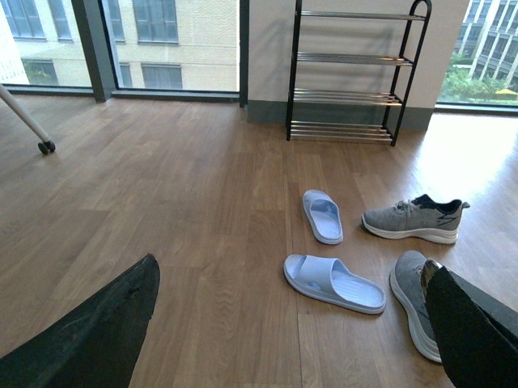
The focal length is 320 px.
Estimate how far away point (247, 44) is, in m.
1.713
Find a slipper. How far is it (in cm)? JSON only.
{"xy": [320, 278], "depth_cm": 70.9}
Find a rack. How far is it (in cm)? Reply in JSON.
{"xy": [297, 128], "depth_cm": 158.8}
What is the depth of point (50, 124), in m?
1.667
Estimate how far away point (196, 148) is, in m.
1.405
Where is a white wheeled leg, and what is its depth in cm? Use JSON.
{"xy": [47, 147], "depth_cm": 135.2}
